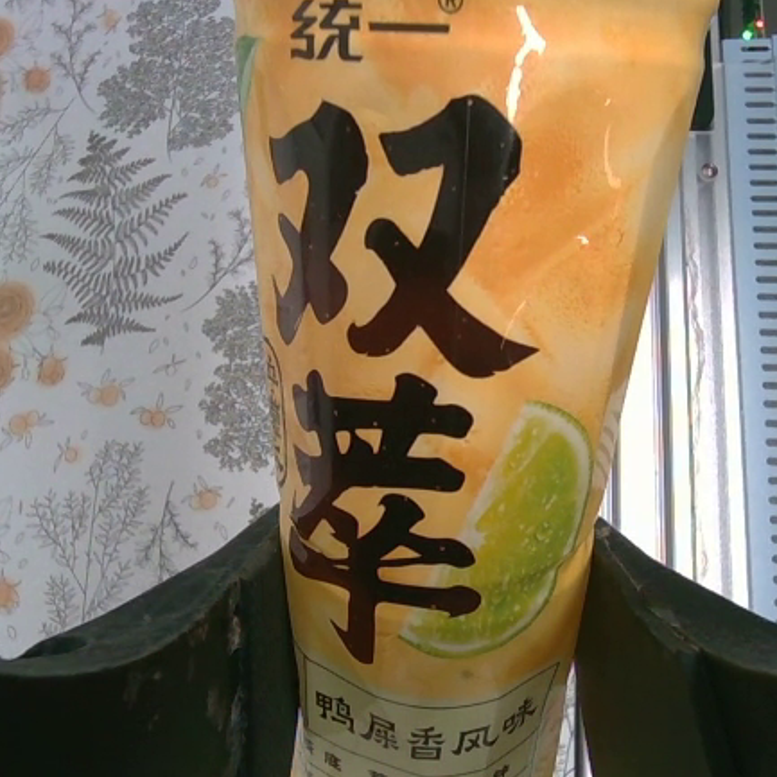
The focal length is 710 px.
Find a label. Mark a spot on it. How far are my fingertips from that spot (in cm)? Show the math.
Where the fingertips would meet: pixel (437, 515), depth ≈ 14.9 cm
Label: pixel (427, 774), depth ≈ 11.2 cm
Ahead = object depth − fingertip depth = 11.2 − 14.9 = -3.7 cm
Right of the fingertips ≈ -0.2 cm
Down from the fingertips ≈ 3.7 cm
Total distance = √(ahead² + right² + down²) = √((-3.7)² + (-0.2)² + 3.7²) = 5.2 cm
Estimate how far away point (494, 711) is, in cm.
10.9
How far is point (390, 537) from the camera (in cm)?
9.4
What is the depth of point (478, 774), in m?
0.11
